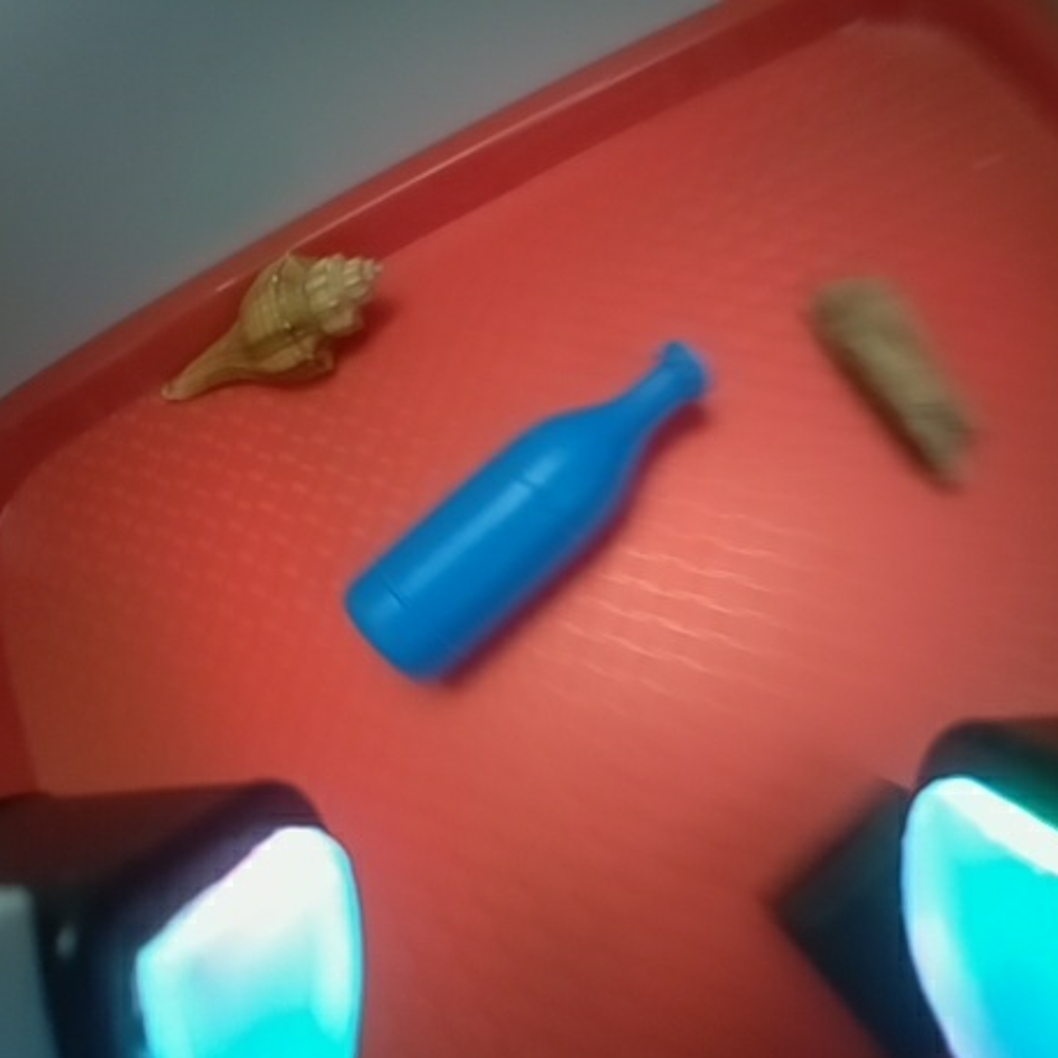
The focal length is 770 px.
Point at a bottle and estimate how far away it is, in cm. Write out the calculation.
Pixel: (513, 523)
Endpoints: (377, 648), (700, 361)
Span in pixels = sqrt((700 - 377)**2 + (648 - 361)**2) = 432 px
Actual span ~ 11.5 cm
Distance from the camera = focal length * actual span / span in pixels = 770 * 11.5 / 432 = 20.5 cm
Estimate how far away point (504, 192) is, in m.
0.24
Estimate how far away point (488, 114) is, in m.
0.25
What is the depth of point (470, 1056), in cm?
18.6
